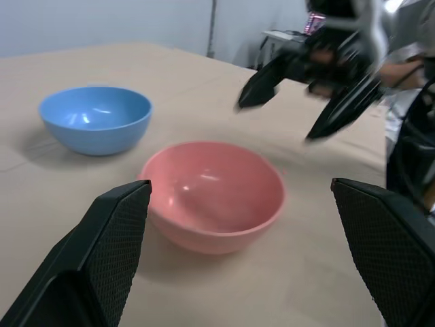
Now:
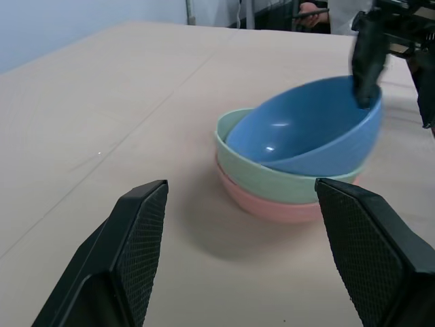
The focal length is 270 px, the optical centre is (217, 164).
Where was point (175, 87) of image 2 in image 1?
[160, 105]
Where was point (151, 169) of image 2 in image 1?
[97, 175]
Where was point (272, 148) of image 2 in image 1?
[217, 181]
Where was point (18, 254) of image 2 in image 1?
out of view
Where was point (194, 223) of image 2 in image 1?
hidden
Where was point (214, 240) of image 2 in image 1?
hidden
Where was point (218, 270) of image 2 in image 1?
hidden
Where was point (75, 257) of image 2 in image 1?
on the gripper
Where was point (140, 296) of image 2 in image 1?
on the gripper
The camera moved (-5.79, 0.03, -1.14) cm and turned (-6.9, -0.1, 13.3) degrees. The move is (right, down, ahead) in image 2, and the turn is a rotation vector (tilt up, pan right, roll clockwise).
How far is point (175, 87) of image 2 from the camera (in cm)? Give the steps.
Match in image 1: (160, 105)
Lens distortion: small
Corrected for the turn = (160, 105) rotated by (6.9, 0.1, -13.3) degrees = (142, 86)
Disparity in x = 142 − 175 = -33 px
Pixels from centre = 142 − 217 = -75 px
Depth = (focal length × move right − pixels from centre × move ahead) / disparity = (270 × (-5.79) − (-75) × (-1.14)) / (-33) = (-1563.3 − 85.5) / (-33) = -1648.8 / (-33) = 50.0 cm
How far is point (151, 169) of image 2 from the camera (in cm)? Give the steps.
Match in image 1: (97, 175)
Lens distortion: small
Corrected for the turn = (97, 175) rotated by (6.9, 0.1, -13.3) degrees = (100, 170)
Disparity in x = 100 − 151 = -51 px
Pixels from centre = 100 − 217 = -117 px
Depth = (focal length × move right − pixels from centre × move ahead) / disparity = (270 × (-5.79) − (-117) × (-1.14)) / (-51) = (-1563.3 − 133.38) / (-51) = -1696.68 / (-51) = 33.3 cm
